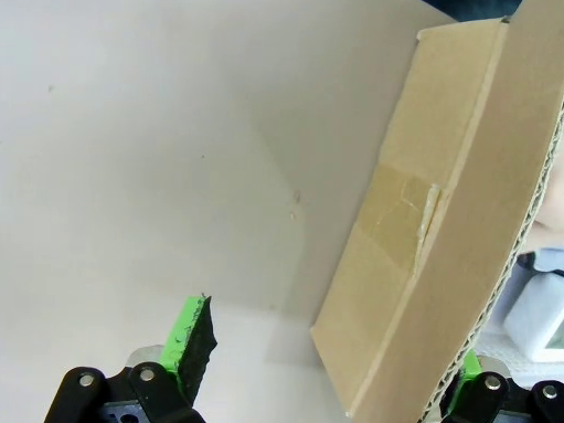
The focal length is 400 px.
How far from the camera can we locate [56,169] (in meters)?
0.249

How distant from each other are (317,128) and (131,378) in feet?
0.708

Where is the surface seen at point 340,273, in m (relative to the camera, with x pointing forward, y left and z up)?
(0.299, -0.044, -0.047)

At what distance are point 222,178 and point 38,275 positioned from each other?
16.4 centimetres

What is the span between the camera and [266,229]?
290 mm

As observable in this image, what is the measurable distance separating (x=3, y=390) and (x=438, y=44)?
46.5 centimetres

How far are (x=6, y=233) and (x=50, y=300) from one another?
0.207ft

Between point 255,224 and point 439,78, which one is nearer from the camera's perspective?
point 439,78

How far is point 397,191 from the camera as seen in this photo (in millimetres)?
241

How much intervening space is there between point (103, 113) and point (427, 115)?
208 millimetres

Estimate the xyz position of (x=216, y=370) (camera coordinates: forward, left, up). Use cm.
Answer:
(31.9, 5.6, -13.4)

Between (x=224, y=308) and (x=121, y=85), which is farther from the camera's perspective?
(x=224, y=308)

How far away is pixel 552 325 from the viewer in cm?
27.6

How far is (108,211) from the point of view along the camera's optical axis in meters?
0.265

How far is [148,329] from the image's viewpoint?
297 millimetres

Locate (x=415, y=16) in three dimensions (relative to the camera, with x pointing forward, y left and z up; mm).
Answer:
(260, -97, 144)

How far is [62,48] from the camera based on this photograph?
0.742 ft

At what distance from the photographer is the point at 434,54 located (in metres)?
0.235

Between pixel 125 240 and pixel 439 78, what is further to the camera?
pixel 125 240

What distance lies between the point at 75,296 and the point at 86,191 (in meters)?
0.085

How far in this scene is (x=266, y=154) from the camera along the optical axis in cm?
27.3
